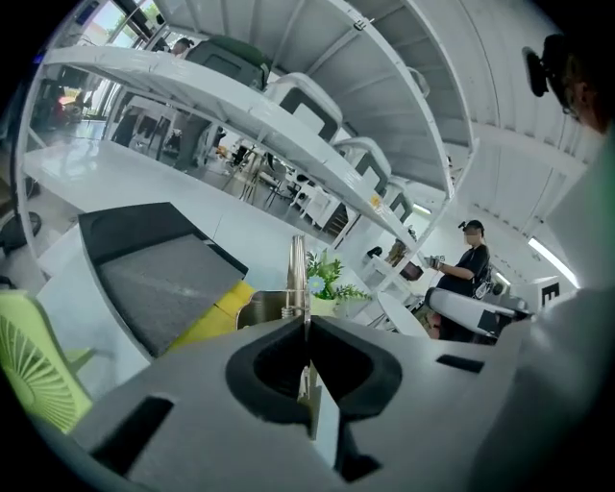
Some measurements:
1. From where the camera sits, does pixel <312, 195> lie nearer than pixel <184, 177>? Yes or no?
no
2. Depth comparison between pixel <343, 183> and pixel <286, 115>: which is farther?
The more distant is pixel <343, 183>.
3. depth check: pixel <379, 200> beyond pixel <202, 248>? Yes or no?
yes
